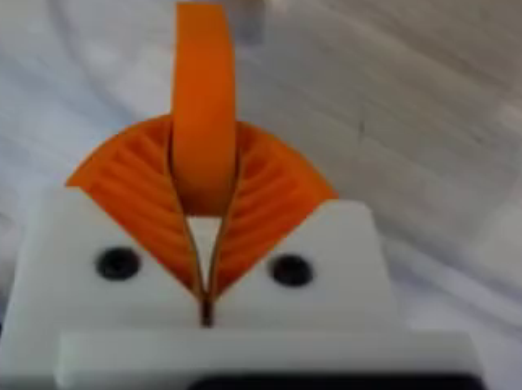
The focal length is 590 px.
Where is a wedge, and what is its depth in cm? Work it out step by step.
Pixel: (205, 94)
Endpoints: (171, 109), (235, 109)
Size in pixels = 235 - 171 = 64 px
Real size ~ 2.0 cm
Depth = focal length * real size / size in pixels = 590 * 2.0 / 64 = 18.4 cm
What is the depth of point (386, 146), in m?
0.28
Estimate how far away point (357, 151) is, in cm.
28.4
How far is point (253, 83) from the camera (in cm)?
27.5
